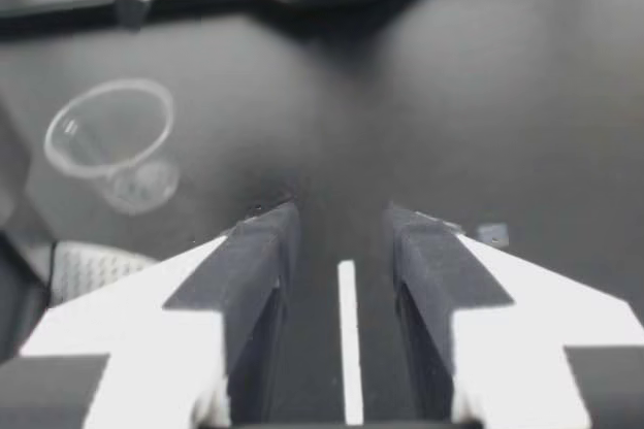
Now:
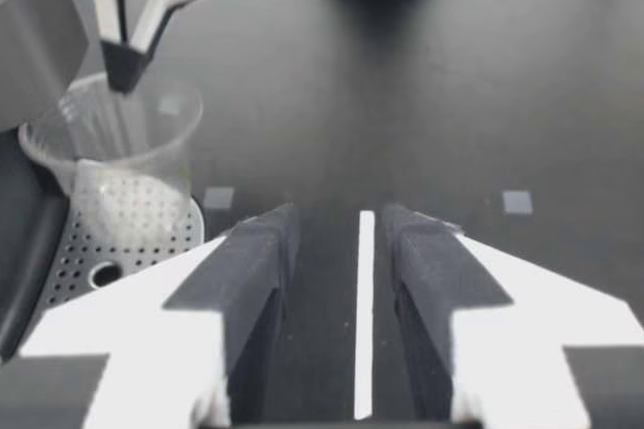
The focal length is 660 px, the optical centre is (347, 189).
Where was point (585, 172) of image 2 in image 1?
[555, 198]
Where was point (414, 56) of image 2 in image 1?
[379, 98]
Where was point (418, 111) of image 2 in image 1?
[387, 153]
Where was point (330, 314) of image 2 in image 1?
[317, 368]
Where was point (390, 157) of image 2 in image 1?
[364, 202]
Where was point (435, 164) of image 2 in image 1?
[408, 205]
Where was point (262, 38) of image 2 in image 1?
[230, 96]
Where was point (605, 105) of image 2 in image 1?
[569, 127]
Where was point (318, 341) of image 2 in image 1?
[308, 398]
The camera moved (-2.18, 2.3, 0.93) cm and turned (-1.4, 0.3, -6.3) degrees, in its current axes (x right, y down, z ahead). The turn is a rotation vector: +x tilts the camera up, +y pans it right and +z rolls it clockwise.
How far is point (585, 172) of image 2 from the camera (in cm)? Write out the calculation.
Same point in image 1: (555, 198)
Lens distortion: small
With the camera's turn undone = (555, 198) rotated by (1.4, -0.3, 6.3) degrees = (550, 204)
Parallax in x = 550 - 585 = -35 px
Pixels from centre = 550 - 347 = 203 px
Depth = (focal length * move right - pixels from centre * move ahead) / parallax = (660 * (-2.18) - 203 * 0.93) / (-35) = (-1438.8 - 188.79) / (-35) = -1627.59 / (-35) = 46.5 cm
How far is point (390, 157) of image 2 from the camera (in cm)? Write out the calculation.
Same point in image 1: (364, 202)
Lens distortion: small
With the camera's turn undone = (364, 202) rotated by (1.4, -0.3, 6.3) degrees = (360, 187)
Parallax in x = 360 - 390 = -30 px
Pixels from centre = 360 - 347 = 13 px
Depth = (focal length * move right - pixels from centre * move ahead) / parallax = (660 * (-2.18) - 13 * 0.93) / (-30) = (-1438.8 - 12.09) / (-30) = -1450.89 / (-30) = 48.4 cm
